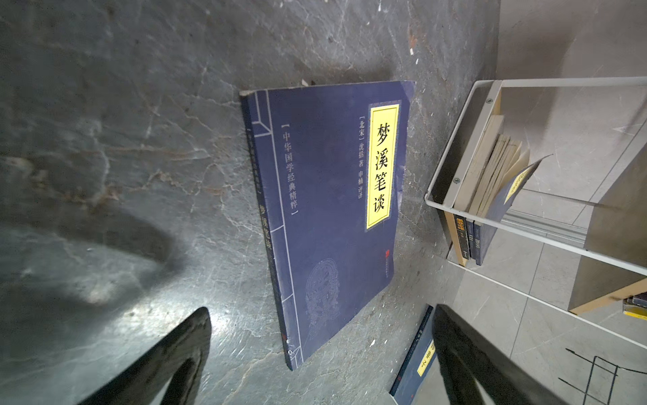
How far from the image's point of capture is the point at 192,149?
9.5 centimetres

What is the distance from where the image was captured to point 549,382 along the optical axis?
25.22 inches

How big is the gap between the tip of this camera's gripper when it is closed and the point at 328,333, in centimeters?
11.2

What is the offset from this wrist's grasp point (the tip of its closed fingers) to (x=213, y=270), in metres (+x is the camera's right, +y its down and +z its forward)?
(-0.055, -0.014, 0.021)

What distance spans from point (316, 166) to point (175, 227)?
0.253 ft

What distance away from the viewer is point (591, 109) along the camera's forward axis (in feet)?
1.435

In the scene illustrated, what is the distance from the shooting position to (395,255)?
0.939 ft

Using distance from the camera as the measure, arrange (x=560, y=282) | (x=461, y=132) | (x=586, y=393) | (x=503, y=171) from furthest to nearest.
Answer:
(x=560, y=282), (x=586, y=393), (x=461, y=132), (x=503, y=171)

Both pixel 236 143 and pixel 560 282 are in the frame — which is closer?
pixel 236 143

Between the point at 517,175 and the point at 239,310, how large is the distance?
36.1 centimetres

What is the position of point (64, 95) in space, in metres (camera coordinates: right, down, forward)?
(-0.077, -0.027, 0.068)

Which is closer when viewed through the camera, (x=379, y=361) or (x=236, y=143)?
(x=236, y=143)

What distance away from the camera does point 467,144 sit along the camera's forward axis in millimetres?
333

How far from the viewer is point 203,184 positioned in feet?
0.334

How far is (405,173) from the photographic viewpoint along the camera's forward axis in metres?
0.253

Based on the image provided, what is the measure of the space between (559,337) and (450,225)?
0.699 meters

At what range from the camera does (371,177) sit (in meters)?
0.177

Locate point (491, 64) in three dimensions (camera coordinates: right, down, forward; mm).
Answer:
(303, -215, 407)

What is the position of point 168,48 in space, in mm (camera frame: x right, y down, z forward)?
(-56, -49, 82)

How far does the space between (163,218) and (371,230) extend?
0.151 m

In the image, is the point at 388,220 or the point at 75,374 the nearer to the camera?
the point at 75,374

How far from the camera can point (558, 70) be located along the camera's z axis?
0.410 meters

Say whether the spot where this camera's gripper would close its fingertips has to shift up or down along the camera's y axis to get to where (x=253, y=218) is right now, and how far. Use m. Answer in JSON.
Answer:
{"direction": "up", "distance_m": 0.037}

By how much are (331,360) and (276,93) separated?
0.783ft

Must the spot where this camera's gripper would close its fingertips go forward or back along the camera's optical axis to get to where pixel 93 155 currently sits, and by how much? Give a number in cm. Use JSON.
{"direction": "back", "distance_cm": 1.9}

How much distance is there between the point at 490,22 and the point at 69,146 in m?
0.484

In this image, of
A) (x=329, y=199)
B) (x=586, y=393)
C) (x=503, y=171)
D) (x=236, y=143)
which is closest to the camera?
(x=236, y=143)
